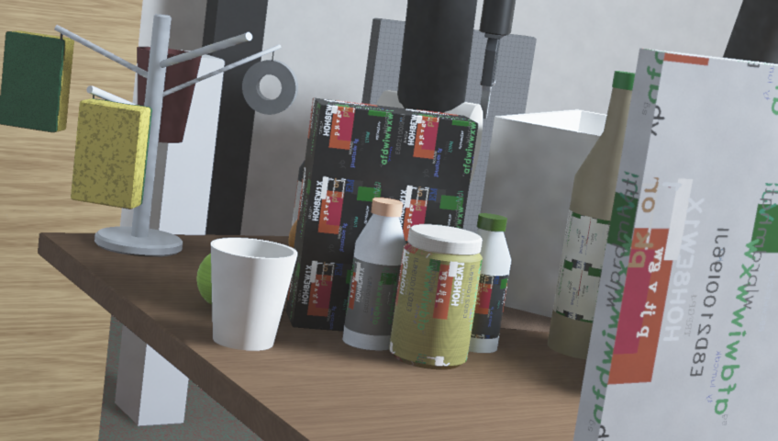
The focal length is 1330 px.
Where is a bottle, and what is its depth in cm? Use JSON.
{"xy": [375, 278], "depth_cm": 130.9}
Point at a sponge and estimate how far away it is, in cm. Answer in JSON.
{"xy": [36, 81], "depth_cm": 161.0}
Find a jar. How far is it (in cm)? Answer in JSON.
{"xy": [436, 297], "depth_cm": 126.6}
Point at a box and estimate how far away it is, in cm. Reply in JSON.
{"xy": [360, 174], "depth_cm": 134.5}
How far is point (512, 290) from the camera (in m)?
1.575
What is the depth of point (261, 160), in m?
4.461
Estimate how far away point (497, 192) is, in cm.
157.1
